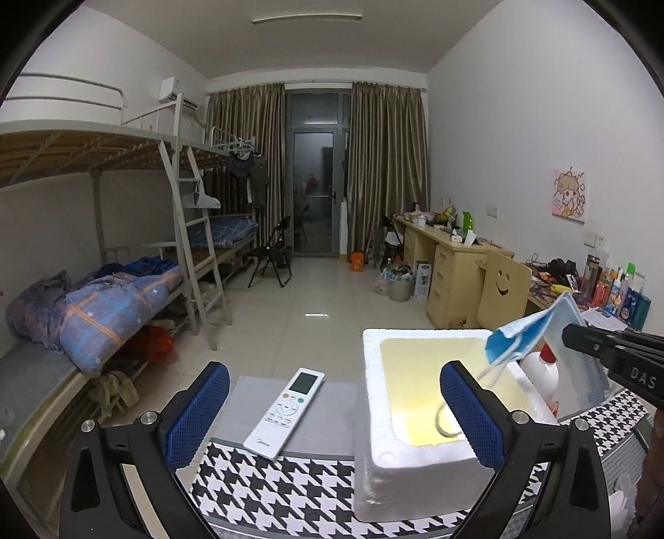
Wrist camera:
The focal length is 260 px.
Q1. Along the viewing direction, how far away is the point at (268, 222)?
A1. Approximately 3.51 meters.

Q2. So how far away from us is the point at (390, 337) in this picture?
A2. 0.28 meters or so.

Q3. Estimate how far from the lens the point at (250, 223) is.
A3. Around 3.20 meters.

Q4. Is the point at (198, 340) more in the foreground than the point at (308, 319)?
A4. Yes

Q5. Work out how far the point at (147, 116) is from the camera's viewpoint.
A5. 1.74 meters.

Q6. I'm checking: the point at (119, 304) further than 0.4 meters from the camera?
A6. Yes

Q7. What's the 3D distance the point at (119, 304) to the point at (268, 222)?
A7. Somewhere around 2.87 meters.

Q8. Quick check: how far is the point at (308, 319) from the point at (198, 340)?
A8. My estimate is 0.93 meters.

